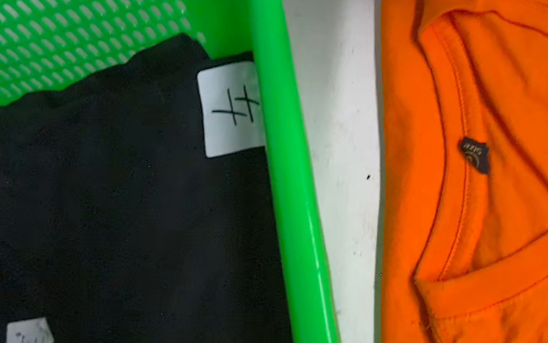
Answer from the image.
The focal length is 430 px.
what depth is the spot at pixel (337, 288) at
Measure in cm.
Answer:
23.8
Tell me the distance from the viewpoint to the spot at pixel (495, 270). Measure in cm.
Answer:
19.6
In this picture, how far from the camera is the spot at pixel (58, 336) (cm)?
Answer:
25.5
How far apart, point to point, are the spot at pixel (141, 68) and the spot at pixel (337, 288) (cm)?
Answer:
16.6
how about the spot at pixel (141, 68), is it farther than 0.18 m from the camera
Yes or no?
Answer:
yes
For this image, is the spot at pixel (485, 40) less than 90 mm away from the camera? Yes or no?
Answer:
no
